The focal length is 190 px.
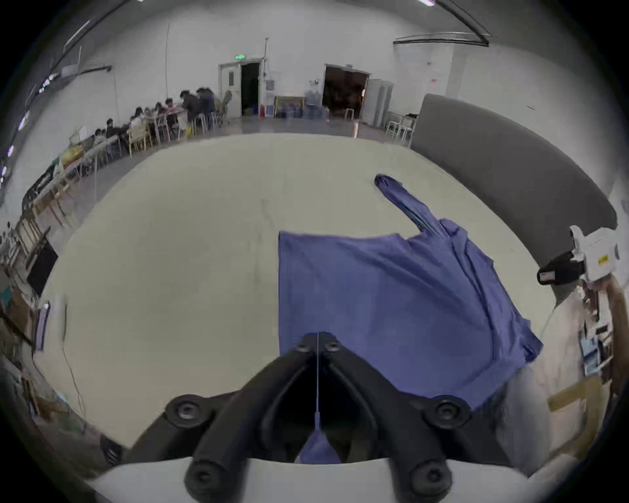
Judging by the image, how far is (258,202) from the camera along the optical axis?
1.525 feet

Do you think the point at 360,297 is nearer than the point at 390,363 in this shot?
No

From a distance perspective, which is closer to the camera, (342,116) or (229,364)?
(229,364)

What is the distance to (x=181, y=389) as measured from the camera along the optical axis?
6.52 inches

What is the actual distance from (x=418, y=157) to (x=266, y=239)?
1.245 m

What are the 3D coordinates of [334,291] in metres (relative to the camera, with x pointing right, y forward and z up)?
(0.032, 0.299, -0.065)

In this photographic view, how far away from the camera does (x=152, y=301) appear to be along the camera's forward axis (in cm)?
24.4

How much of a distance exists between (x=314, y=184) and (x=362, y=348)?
47.8 centimetres

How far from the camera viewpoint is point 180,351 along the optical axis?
20.3 centimetres

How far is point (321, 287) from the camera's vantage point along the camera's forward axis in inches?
11.88

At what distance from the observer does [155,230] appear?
0.363m

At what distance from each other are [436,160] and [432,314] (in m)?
1.227

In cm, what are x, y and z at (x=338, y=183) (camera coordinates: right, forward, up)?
(7.9, 58.6, 22.7)

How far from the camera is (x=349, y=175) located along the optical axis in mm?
639

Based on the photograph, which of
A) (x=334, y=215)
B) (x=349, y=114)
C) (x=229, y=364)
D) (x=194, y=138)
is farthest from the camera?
(x=349, y=114)

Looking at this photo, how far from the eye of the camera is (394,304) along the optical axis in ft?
0.940

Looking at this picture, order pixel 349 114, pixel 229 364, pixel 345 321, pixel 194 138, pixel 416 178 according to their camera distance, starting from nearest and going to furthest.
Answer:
pixel 229 364 → pixel 345 321 → pixel 416 178 → pixel 194 138 → pixel 349 114

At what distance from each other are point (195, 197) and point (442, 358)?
0.707 meters

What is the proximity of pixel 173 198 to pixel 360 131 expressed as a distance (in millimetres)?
5255

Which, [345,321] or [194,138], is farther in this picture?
[194,138]

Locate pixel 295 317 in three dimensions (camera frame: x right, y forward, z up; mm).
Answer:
(-28, 265, -97)

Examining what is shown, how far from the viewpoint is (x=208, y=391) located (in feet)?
0.575

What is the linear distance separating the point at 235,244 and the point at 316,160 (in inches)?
21.41
